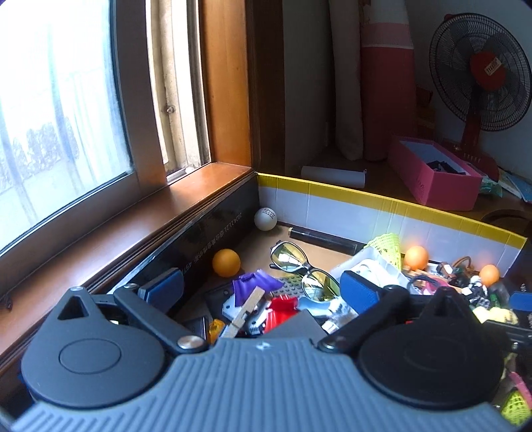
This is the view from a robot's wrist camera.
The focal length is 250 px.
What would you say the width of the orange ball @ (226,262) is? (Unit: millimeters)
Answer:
The orange ball @ (226,262): about 41 mm.
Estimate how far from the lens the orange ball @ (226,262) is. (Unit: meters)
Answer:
It's roughly 0.332 m from the lens.
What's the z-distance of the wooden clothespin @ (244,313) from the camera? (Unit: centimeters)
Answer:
It's 25.5 cm away.
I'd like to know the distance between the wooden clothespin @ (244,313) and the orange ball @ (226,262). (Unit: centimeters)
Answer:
Approximately 9.3 cm.
